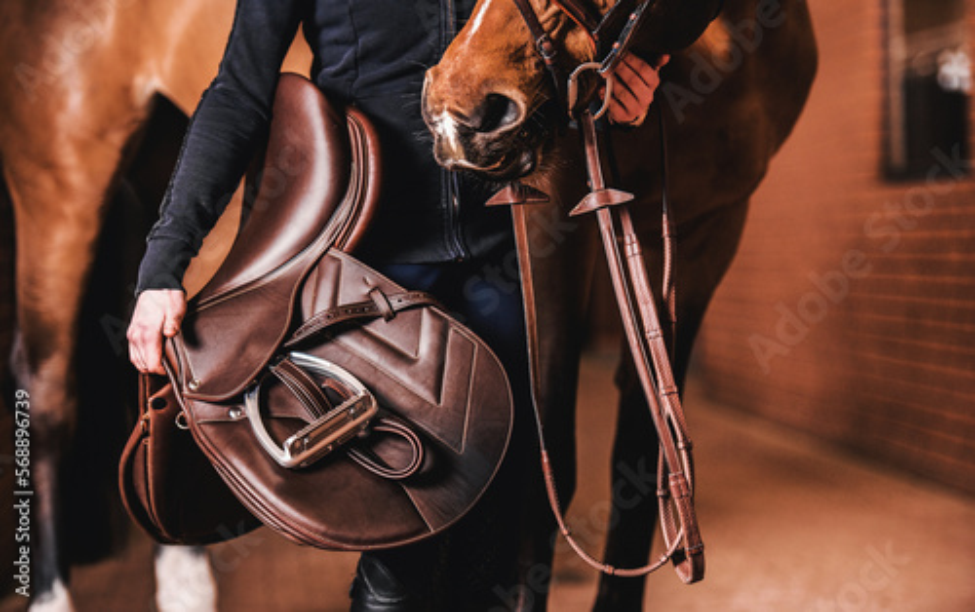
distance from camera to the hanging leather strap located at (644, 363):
103 cm
